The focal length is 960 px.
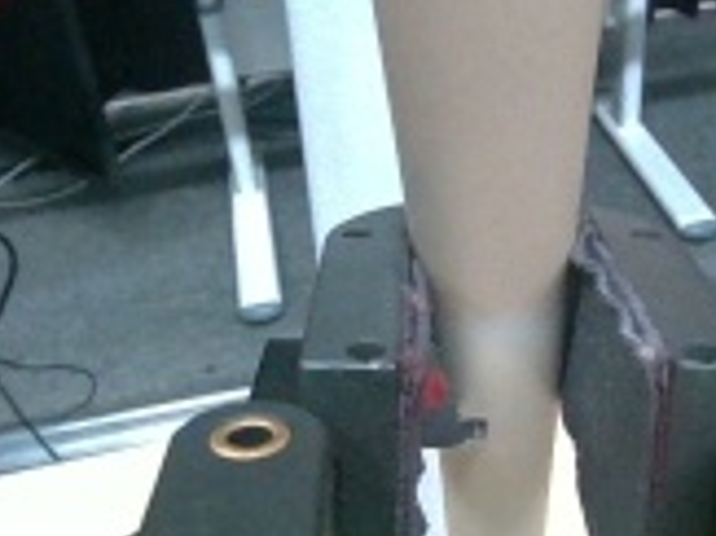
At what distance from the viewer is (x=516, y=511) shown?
0.373 feet

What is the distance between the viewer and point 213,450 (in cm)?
7.0

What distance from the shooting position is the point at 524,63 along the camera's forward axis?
0.247ft

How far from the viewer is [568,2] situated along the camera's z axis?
0.236 feet

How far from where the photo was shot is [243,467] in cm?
6.8

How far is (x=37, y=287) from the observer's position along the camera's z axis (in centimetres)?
157.4

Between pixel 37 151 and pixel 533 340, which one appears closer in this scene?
pixel 533 340

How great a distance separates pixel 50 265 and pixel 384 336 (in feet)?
5.328

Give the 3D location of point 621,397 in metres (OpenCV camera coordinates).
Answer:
(0.024, 0.012, 0.084)

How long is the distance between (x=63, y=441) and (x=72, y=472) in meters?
0.846

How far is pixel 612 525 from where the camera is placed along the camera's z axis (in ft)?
0.285

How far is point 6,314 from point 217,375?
399mm

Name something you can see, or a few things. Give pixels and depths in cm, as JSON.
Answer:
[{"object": "tapering beige post", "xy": [485, 15], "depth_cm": 7.2}]

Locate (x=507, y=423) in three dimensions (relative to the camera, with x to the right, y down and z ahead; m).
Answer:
(0.017, 0.017, 0.106)

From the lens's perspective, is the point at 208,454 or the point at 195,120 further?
the point at 195,120

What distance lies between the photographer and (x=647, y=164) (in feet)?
5.516
